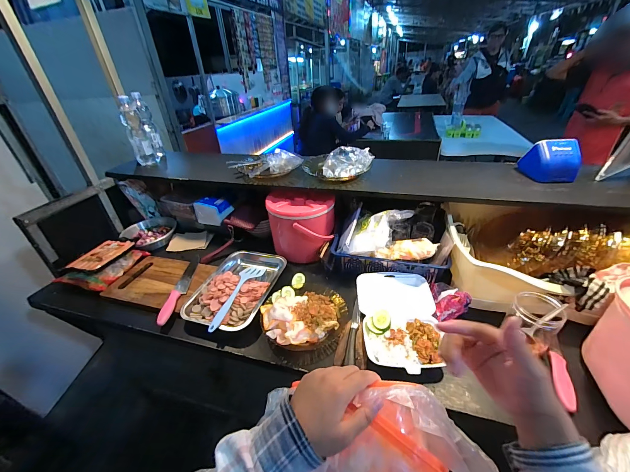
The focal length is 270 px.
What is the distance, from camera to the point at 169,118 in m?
2.010

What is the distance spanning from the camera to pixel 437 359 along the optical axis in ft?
1.912

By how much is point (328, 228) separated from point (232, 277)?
0.337 m

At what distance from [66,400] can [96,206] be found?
1.126 meters

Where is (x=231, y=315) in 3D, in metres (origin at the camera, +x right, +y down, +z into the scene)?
(-0.218, 0.209, 0.717)

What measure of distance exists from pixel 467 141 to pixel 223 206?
2416 millimetres

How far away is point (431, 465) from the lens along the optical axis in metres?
0.299

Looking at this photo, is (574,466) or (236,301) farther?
(236,301)

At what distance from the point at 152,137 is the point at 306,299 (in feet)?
2.966

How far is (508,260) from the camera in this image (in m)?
0.725

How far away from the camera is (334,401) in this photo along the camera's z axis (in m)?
0.297

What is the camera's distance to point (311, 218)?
2.702 feet

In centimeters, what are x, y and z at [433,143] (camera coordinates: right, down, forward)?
(99.3, -77.6, 229.6)

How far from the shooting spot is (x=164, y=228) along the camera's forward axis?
1111mm

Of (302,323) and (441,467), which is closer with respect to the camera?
(441,467)

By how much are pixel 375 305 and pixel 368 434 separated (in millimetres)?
393

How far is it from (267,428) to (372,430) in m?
0.128

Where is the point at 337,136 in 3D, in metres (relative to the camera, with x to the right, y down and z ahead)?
(0.211, -0.944, 2.607)

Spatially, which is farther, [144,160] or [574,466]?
[144,160]

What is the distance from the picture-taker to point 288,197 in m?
0.889

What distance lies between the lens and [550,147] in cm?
71.8

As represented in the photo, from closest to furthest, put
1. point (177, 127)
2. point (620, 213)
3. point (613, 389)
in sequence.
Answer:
point (613, 389)
point (620, 213)
point (177, 127)

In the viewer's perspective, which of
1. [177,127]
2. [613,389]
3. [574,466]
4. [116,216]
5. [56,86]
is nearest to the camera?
[574,466]
